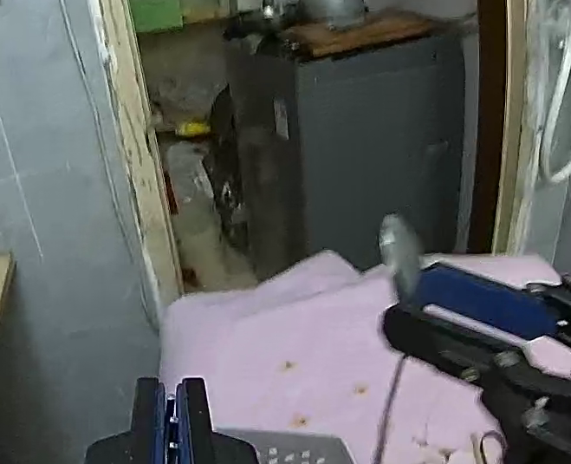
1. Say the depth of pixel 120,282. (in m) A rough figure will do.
0.83 m
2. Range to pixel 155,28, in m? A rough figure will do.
1.72 m
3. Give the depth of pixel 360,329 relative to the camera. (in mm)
546 mm
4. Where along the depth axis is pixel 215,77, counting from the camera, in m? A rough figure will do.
1.98 m
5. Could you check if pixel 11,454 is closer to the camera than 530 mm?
no
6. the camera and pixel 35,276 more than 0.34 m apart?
yes
